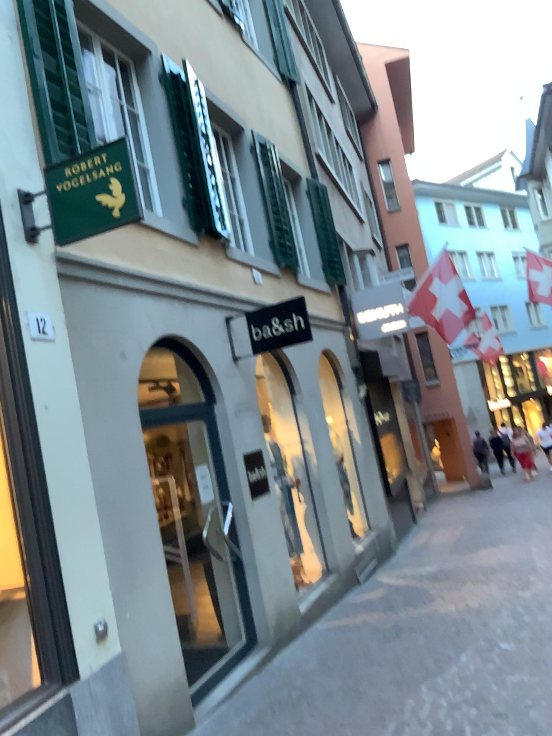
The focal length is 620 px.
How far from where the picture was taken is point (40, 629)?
3.05 m

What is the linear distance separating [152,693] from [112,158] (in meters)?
3.07

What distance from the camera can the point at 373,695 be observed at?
3828 mm

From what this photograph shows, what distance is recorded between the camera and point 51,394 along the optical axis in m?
3.36

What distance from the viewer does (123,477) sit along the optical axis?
12.6 feet

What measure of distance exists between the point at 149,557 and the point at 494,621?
270 centimetres

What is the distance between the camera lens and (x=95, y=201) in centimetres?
334

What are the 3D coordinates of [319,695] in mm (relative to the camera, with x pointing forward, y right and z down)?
(3977, 285, 2153)

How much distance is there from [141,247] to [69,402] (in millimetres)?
1687

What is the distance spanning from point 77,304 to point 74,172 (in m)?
0.79

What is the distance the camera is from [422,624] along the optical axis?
4945 millimetres

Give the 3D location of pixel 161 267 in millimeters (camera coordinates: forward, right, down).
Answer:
(4715, -864, -705)

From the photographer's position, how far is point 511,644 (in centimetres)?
426

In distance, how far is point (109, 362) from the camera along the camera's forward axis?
157 inches

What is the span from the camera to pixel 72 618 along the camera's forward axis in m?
3.14

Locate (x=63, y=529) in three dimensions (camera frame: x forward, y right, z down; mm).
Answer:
(3219, -1097, 877)

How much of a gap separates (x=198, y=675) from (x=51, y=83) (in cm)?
413
